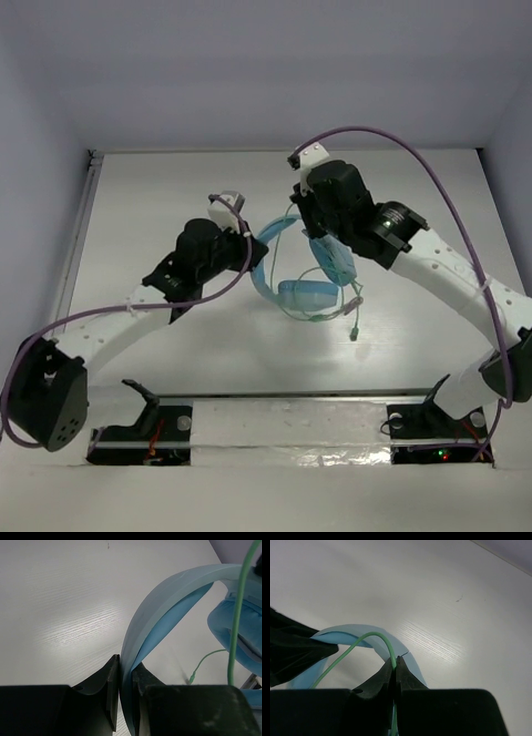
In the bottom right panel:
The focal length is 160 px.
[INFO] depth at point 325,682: 15 in
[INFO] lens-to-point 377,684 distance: 3 in
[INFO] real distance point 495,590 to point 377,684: 20 in
